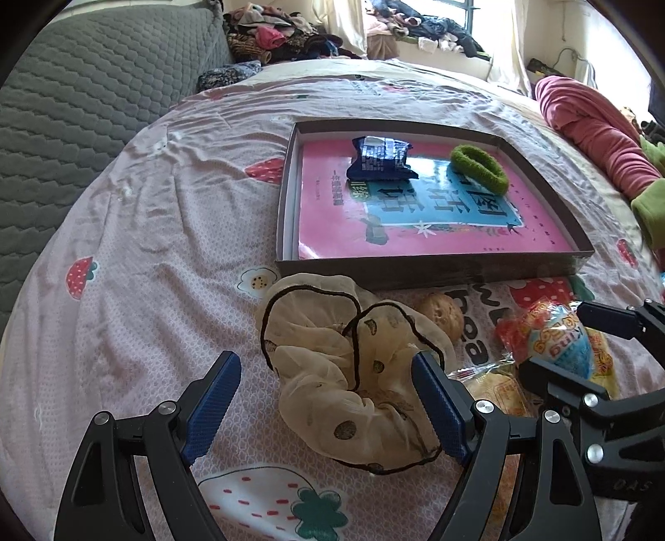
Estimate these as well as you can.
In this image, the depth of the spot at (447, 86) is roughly 21.3 inches.
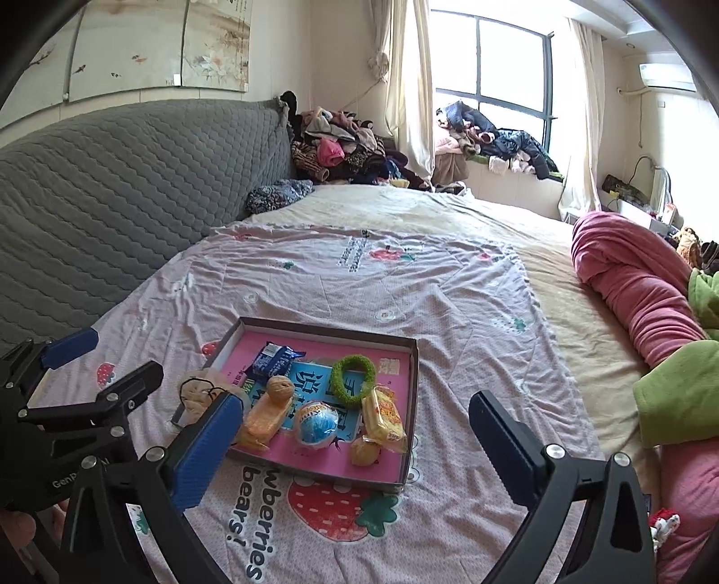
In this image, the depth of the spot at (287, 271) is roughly 24.5 inches.
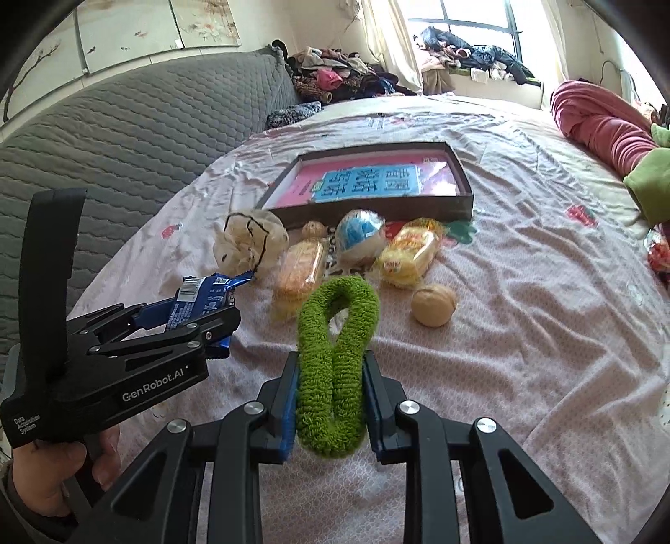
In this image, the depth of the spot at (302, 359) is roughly 4.2 inches.
